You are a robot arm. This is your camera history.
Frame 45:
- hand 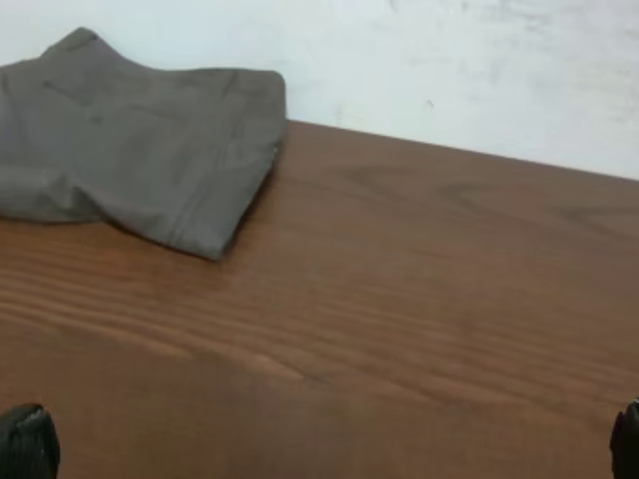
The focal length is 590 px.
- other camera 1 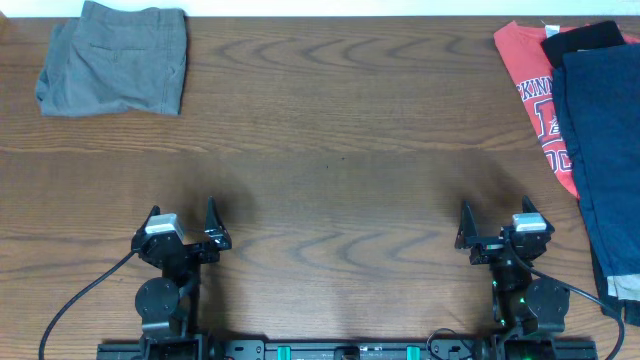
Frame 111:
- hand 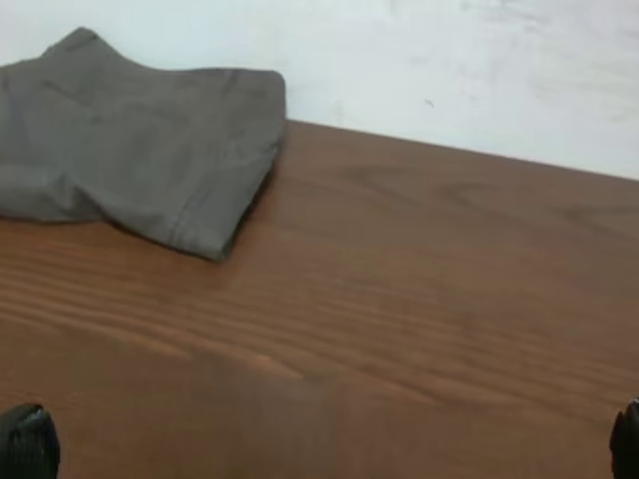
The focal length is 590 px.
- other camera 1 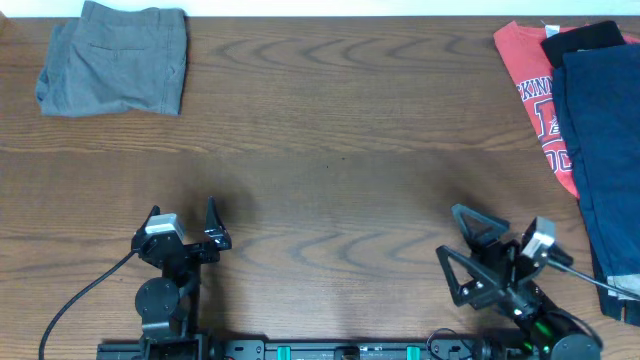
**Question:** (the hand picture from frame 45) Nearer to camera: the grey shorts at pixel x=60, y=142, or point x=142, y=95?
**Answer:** grey shorts at pixel x=60, y=142

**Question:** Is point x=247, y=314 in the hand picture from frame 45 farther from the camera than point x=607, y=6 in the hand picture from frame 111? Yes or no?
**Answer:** no

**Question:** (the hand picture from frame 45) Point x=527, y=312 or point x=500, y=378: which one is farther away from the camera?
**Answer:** point x=527, y=312

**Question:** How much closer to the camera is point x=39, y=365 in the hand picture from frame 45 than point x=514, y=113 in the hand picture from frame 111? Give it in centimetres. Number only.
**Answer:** 26.6

